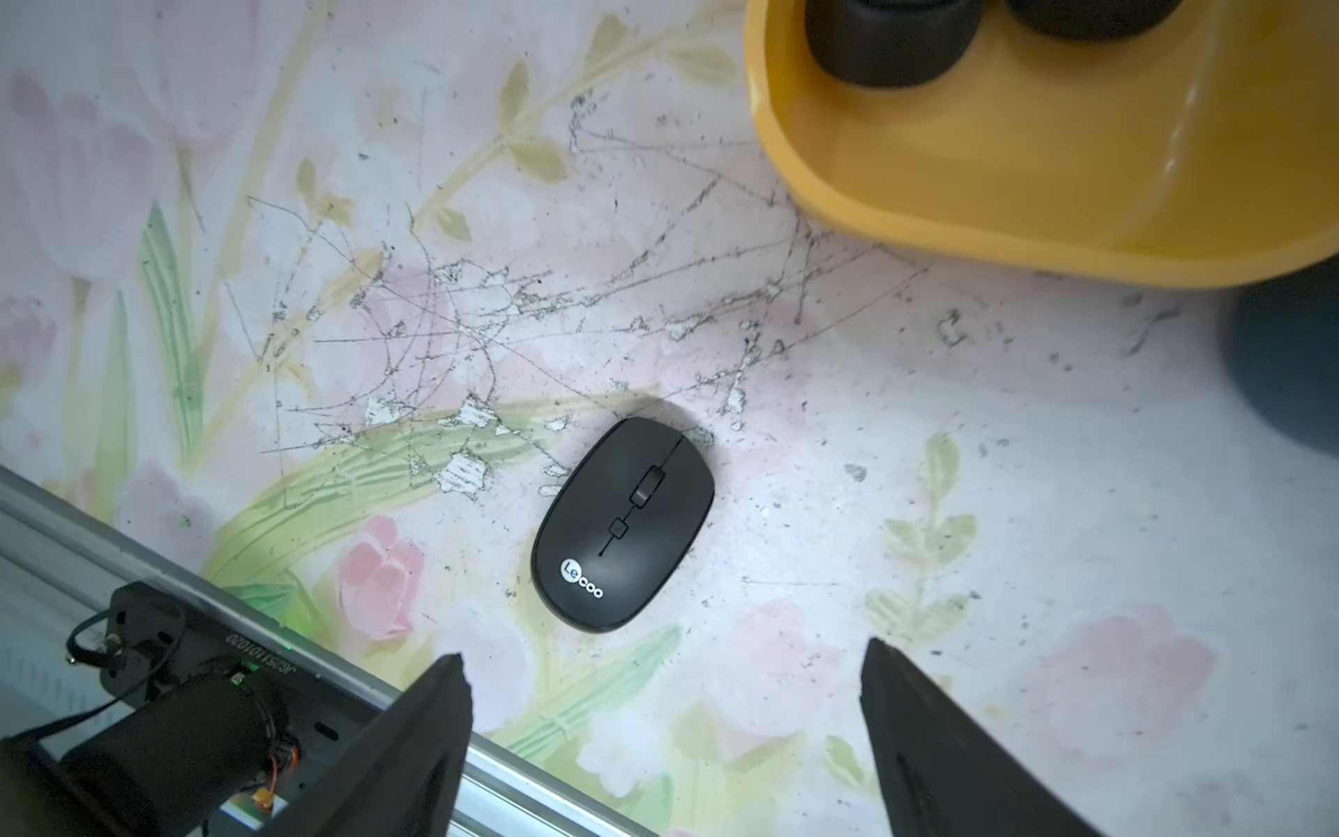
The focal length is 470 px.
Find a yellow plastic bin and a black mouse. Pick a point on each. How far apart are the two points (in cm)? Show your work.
Yellow plastic bin: at (1146, 158), depth ~ 16.5 cm
Black mouse: at (630, 507), depth ~ 19.4 cm
Offset across the image ~ 22.0 cm
Depth offset = 19.4 - 16.5 = 2.9 cm
Total distance = sqrt(offset across the image**2 + depth offset**2) = sqrt(22.0**2 + 2.9**2) = 22.2 cm
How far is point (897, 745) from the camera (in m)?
0.082
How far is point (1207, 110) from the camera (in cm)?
15.8
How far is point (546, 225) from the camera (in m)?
0.212
